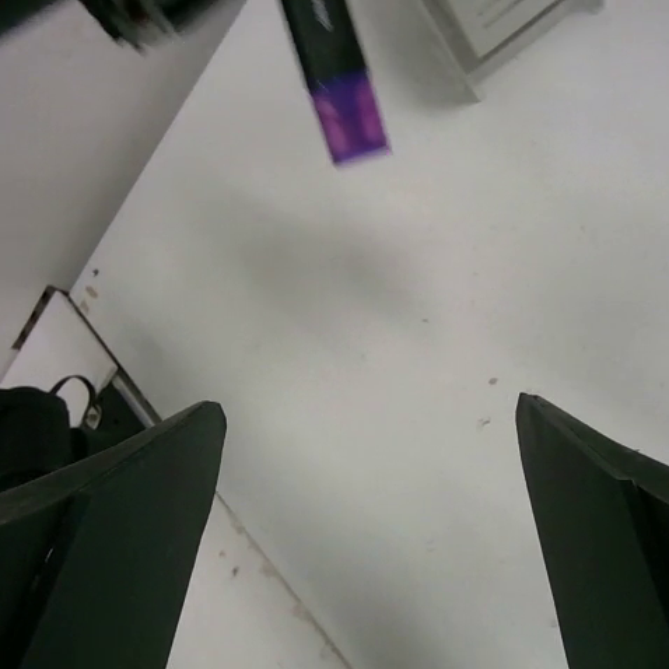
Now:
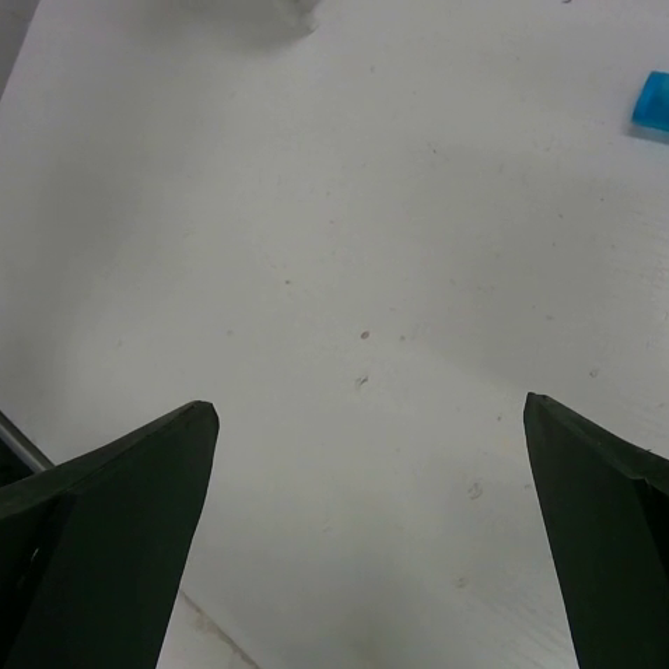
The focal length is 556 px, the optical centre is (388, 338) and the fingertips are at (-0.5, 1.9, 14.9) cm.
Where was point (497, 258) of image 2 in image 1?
[630, 334]
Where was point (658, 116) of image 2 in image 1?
out of view
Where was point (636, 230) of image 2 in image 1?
out of view
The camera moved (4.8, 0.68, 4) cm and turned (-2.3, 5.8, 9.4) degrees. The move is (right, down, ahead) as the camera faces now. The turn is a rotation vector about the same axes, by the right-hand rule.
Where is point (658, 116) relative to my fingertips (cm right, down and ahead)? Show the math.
Same point in image 1: out of view, so can't triangulate
Estimated depth ≈ 25.7 cm
Right of the camera ≈ 12.6 cm
Down from the camera ≈ -10.4 cm
Offset = (right, down, depth) - fingertips = (12.6, -10.4, 25.7) - (-0.5, 1.9, 14.9) = (13.1, -12.3, 10.8) cm
Is that point where the fingertips would close? no
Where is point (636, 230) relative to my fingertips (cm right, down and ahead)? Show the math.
Same point in image 1: out of view, so can't triangulate
Estimated depth ≈ 26.7 cm
Right of the camera = (x - centre x) · depth / focal length = (636 - 388) · 26.7 / 556 = 11.9 cm
Down from the camera = (y - centre y) · depth / focal length = (230 - 338) · 26.7 / 556 = -5.2 cm
Offset = (right, down, depth) - fingertips = (11.9, -5.2, 26.7) - (-0.5, 1.9, 14.9) = (12.4, -7.1, 11.8) cm
Is that point where the fingertips would close? no
